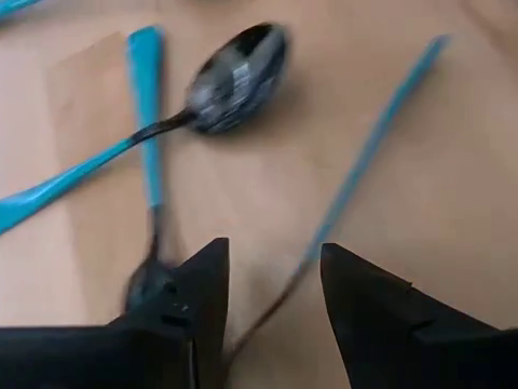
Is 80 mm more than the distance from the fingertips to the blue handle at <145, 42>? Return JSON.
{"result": false}
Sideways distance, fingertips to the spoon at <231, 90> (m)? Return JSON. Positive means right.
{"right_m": -0.018}
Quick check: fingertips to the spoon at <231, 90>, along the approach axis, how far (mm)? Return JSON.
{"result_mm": 33}
